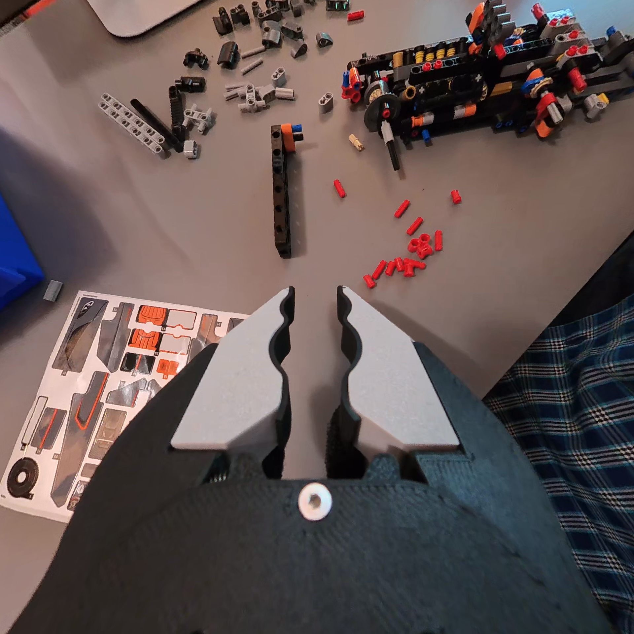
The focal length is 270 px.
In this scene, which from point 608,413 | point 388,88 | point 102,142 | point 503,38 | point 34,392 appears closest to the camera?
point 608,413

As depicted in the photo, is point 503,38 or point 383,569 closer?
point 383,569

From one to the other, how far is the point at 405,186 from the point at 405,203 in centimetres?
2.0

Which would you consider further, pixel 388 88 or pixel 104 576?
pixel 388 88

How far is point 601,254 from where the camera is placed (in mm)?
190

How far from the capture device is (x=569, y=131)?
21.3 centimetres

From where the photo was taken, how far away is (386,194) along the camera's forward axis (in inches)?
8.41

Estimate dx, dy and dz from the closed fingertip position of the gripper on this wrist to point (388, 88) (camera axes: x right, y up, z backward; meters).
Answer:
(0.060, 0.177, -0.072)

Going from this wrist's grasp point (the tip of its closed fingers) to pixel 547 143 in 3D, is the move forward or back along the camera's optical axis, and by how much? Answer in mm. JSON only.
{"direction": "forward", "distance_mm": 61}

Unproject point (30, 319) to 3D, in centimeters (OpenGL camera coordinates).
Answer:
(-22.8, -0.2, -21.2)

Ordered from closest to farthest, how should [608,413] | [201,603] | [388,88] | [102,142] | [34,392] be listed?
[201,603]
[608,413]
[34,392]
[388,88]
[102,142]

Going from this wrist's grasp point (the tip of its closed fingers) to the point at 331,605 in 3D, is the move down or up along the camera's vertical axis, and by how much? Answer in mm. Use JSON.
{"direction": "down", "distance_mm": 57}

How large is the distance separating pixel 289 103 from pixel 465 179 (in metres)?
0.168

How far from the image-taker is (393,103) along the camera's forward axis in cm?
20.4

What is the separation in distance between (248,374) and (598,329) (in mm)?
219

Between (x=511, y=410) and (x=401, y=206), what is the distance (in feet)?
0.573

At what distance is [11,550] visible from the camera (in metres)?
0.175

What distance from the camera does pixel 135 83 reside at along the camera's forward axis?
0.259 m

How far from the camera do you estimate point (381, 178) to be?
217 mm

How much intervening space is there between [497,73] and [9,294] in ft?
1.346

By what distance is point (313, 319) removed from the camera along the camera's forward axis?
0.196m

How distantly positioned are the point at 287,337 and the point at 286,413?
37 millimetres

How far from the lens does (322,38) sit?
0.802ft

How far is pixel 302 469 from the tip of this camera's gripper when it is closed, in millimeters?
118

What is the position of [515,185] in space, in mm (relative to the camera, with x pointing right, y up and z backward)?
(154, 102, -207)

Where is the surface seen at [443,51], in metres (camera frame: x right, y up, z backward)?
(0.095, 0.200, -0.200)
